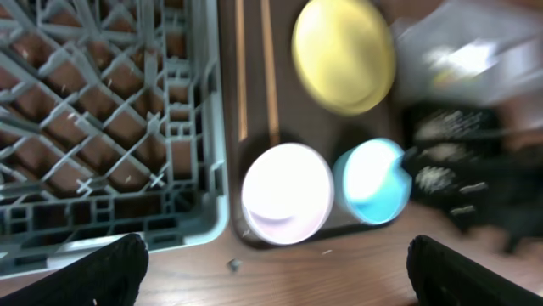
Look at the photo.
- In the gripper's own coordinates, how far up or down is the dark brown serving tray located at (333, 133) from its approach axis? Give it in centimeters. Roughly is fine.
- down by 9 centimeters
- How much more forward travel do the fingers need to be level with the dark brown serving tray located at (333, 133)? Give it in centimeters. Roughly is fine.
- 32 centimeters
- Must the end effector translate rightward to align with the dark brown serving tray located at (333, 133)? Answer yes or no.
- yes
